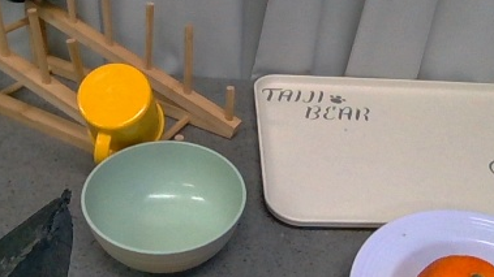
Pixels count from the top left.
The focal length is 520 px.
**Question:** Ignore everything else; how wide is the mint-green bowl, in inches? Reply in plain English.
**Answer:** Something like 5.2 inches.

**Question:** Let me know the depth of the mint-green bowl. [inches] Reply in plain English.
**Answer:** Around 19.3 inches.

